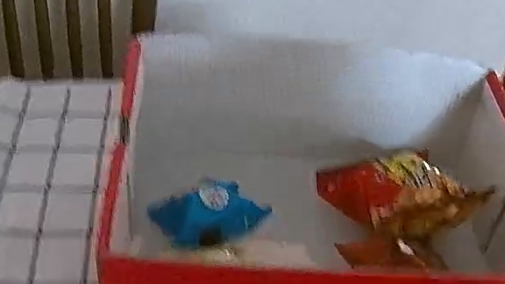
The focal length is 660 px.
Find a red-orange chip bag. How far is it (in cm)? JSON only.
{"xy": [401, 195], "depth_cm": 44.7}
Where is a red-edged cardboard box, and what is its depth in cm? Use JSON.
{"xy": [260, 117], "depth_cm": 51.0}
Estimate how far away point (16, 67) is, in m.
0.99
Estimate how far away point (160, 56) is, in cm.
46.3
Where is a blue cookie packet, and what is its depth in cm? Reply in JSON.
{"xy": [212, 216], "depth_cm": 42.5}
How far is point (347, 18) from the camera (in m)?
1.30
